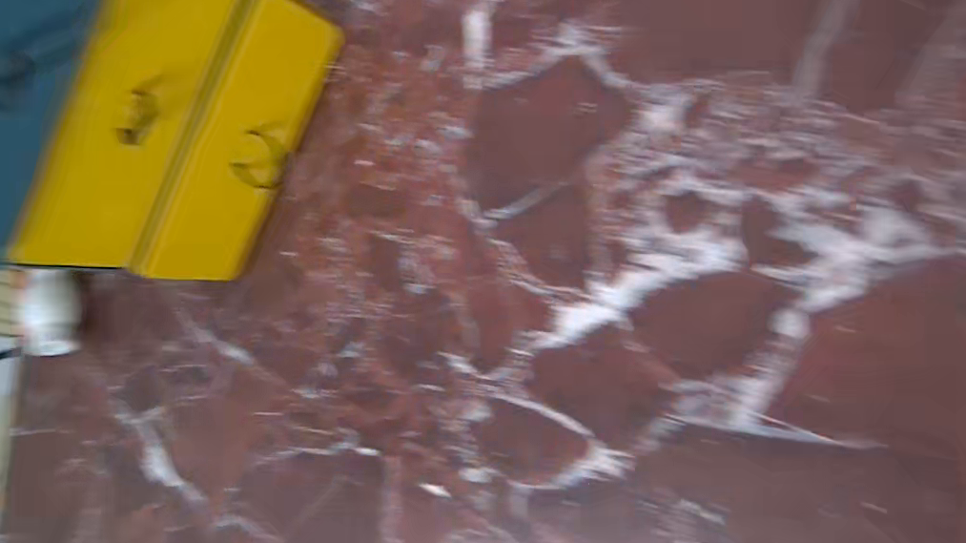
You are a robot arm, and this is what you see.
Length of the drawer @ <260, 101> (longest side)?
Roughly 179 mm.
How wide do my fingers need to spread to hold the drawer @ <260, 101>?
Roughly 64 mm.
